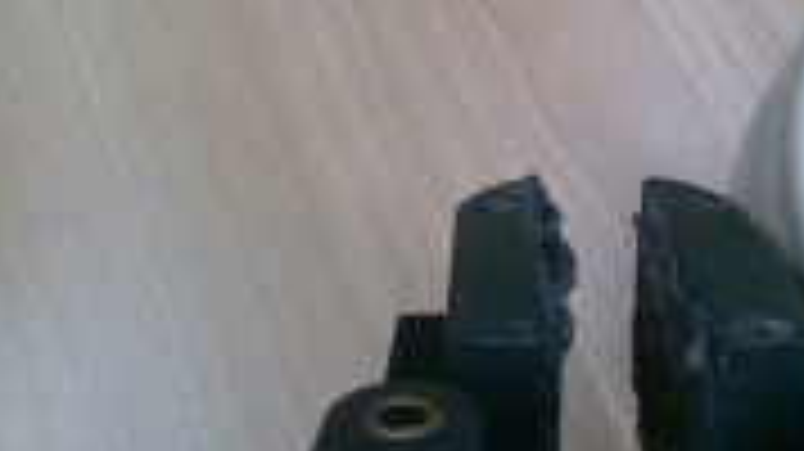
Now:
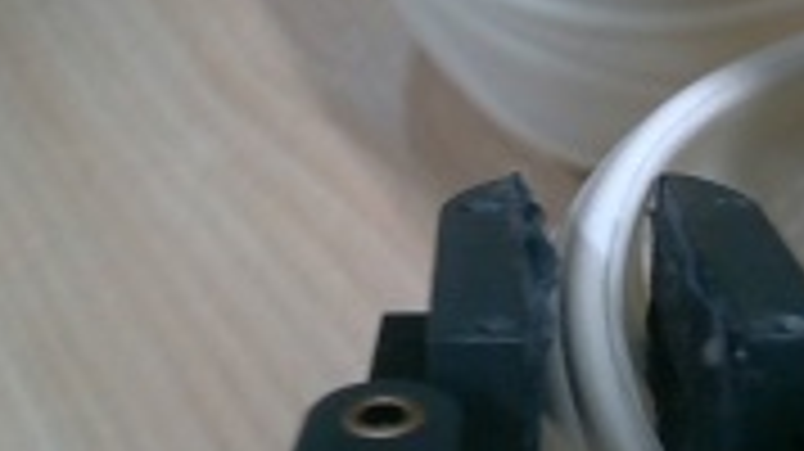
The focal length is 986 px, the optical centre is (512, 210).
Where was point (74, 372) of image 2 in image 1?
out of view
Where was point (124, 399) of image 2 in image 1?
out of view
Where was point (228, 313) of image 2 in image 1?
out of view
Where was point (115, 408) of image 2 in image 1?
out of view
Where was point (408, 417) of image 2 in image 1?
on the gripper
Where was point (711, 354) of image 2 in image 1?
on the gripper
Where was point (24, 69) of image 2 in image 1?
out of view
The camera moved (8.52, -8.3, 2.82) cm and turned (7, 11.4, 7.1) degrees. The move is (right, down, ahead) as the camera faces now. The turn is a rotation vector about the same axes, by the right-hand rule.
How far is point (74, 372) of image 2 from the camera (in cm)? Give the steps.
Match in image 1: out of view, so can't triangulate
Depth ≈ 16.2 cm
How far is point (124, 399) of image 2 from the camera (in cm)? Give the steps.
Match in image 1: out of view, so can't triangulate
Depth ≈ 16.0 cm
